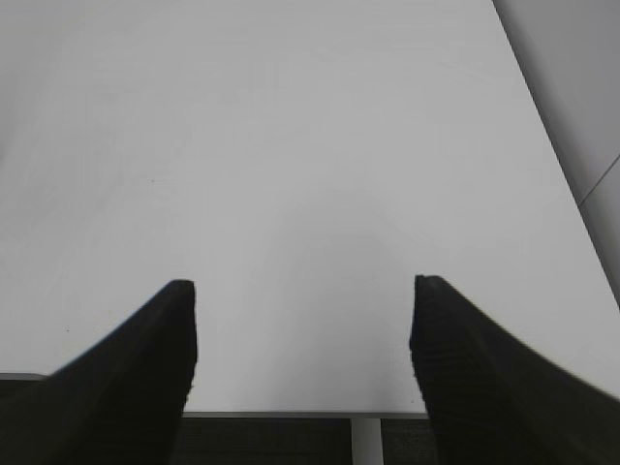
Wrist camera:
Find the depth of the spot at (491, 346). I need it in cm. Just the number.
8.6

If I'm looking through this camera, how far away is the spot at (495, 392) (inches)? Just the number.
3.0

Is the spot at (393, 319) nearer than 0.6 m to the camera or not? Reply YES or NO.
YES

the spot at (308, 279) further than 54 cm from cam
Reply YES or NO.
NO

